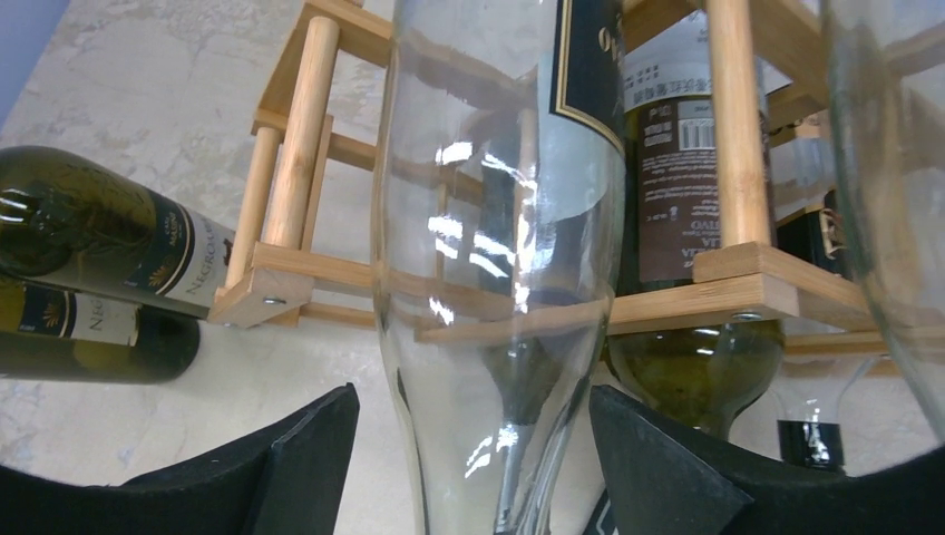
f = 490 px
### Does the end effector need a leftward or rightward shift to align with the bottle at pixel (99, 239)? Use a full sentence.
With the gripper as reference, the bottle at pixel (99, 239) sits to the left.

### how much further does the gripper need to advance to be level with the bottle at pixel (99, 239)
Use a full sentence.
The remaining forward travel before the fingers are even with the bottle at pixel (99, 239) is 4.8 in.

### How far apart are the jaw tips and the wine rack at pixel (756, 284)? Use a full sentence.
Distance from the claw tips to the wine rack at pixel (756, 284) is estimated at 3.3 in.

